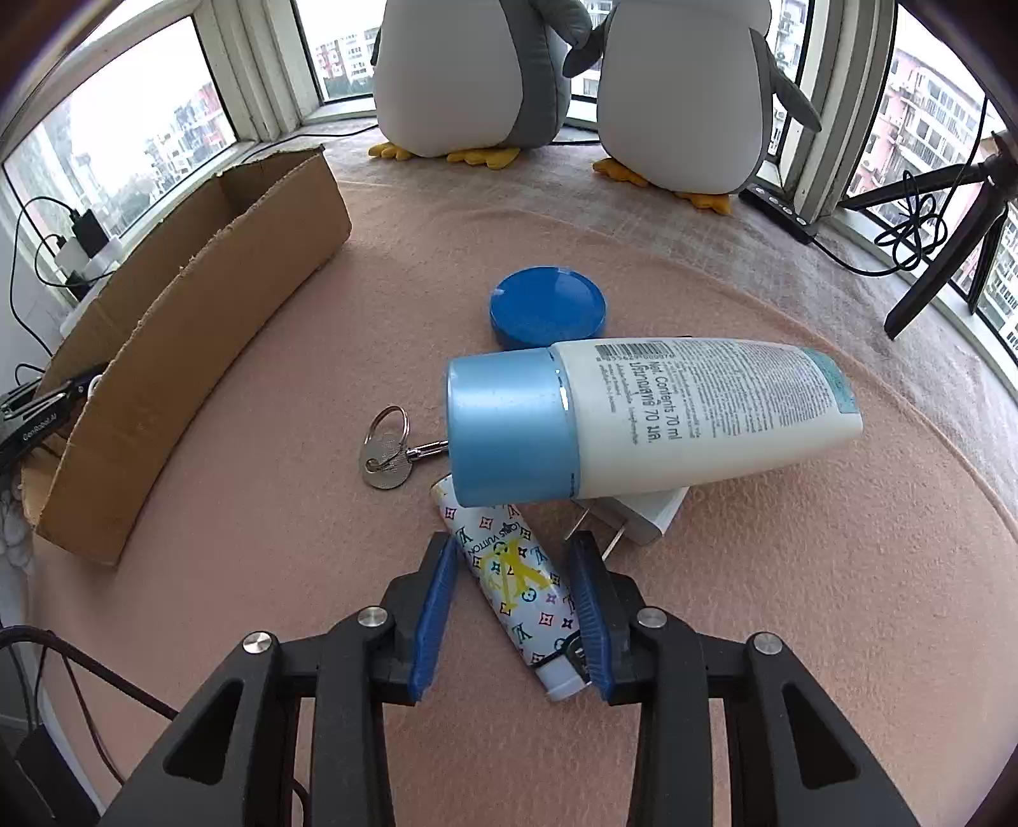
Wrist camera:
where is the blue round lid relative to the camera? answer as x, y, z in cm, using x right, y down, z forward.
(1.2, -5.7, 15.8)
If the camera's axes are x right, y down, z forward, what are the coordinates of the patterned tube relative to the camera, in cm?
(0.4, 4.4, 11.2)
